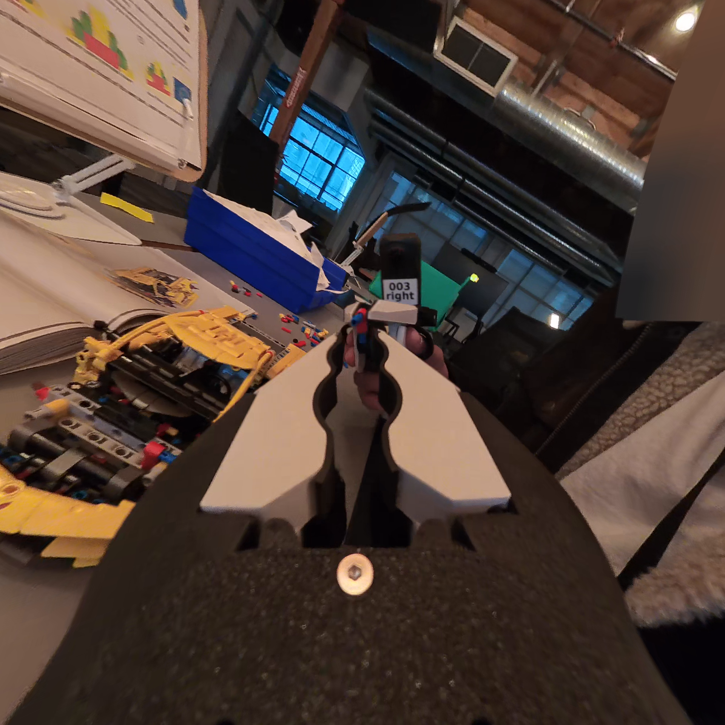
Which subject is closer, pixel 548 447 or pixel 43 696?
pixel 43 696

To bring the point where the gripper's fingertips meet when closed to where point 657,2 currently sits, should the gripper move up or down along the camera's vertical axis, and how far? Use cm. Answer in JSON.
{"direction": "up", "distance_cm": 265.6}

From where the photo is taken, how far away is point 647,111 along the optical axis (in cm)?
304.0

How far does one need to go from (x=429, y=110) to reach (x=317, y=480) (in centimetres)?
611.8

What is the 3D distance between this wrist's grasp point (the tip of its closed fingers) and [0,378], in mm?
223

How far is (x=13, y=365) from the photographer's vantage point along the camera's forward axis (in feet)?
0.620

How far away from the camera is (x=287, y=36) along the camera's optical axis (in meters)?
4.552

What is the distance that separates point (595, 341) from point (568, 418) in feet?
0.315

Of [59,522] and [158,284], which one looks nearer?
[59,522]

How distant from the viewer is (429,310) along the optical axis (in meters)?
0.274

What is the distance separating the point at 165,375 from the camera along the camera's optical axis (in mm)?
202

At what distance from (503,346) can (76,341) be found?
1.480 metres

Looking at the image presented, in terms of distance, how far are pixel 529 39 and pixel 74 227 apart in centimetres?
454.5

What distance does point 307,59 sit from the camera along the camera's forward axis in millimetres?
3601

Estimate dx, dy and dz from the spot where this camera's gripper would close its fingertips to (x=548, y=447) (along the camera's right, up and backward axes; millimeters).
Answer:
(182, -98, -144)

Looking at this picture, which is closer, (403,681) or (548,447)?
(403,681)

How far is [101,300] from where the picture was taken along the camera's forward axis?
0.828 ft

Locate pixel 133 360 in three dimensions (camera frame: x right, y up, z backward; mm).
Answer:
(-148, 1, -196)

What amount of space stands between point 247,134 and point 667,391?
161.2cm

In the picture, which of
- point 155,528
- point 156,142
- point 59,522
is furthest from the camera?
point 156,142

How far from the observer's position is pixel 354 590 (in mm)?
49

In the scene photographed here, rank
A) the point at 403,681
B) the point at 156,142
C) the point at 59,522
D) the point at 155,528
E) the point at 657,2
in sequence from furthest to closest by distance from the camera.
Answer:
the point at 657,2 > the point at 156,142 > the point at 59,522 > the point at 155,528 > the point at 403,681

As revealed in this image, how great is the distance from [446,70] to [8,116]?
11.844ft

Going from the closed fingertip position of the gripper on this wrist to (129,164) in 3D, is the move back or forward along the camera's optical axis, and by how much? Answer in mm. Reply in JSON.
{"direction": "forward", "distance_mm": 248}

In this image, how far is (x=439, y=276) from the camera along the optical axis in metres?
1.440

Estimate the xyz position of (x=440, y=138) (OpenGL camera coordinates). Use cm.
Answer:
(121.8, 351.9, -477.6)

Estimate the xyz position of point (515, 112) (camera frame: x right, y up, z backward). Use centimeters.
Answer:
(145.6, 237.2, -288.5)
